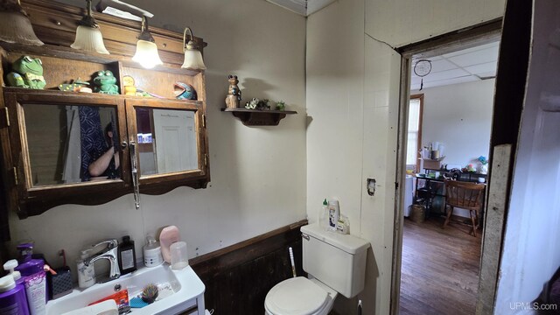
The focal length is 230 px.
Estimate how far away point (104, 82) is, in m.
1.02
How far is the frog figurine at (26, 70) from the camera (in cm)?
86.8
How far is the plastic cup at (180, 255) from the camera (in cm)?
125.8
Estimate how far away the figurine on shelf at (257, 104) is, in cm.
157.0
